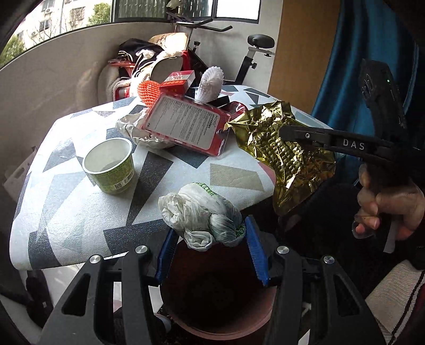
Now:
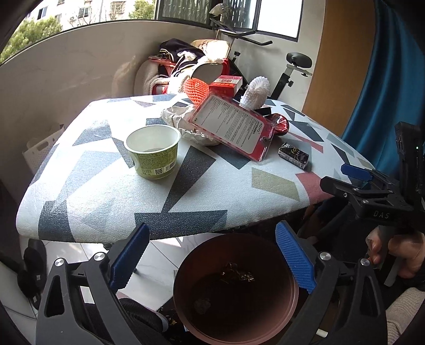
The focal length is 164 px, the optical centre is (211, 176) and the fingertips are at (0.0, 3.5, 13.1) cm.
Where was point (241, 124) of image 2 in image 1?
[194, 120]
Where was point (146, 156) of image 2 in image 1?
[102, 175]
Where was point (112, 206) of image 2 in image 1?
[83, 227]
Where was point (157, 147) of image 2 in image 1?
[114, 160]
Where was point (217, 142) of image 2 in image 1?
[173, 144]
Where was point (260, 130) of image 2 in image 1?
[216, 123]
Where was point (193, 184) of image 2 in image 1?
[152, 192]
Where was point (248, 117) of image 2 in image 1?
[202, 112]
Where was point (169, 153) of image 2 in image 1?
[124, 167]
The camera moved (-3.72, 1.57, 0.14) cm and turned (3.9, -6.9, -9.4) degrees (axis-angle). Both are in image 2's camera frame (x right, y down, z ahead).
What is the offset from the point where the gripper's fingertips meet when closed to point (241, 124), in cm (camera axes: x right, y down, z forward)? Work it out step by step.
Same point in image 1: (194, 120)
Lens distortion: too large to triangulate
Estimated depth ≈ 30.9 cm
Right of the camera ≈ 5.8 cm
Down from the camera ≈ -10.3 cm
Offset = (right, down, depth) − fingertips = (5.8, -10.3, 30.9) − (0.0, 3.5, 13.1) = (5.8, -13.8, 17.8) cm
Would closing now pinch that exact spot? no
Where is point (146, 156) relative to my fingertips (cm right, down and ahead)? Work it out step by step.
Same point in image 1: (102, 175)
Lens distortion: too large to triangulate
Estimated depth ≈ 20.0 cm
Right of the camera ≈ -8.5 cm
Down from the camera ≈ -2.6 cm
Offset = (right, down, depth) − fingertips = (-8.5, -2.6, 20.0) − (0.0, 3.5, 13.1) = (-8.5, -6.1, 6.9) cm
Would closing now pinch that exact spot? no
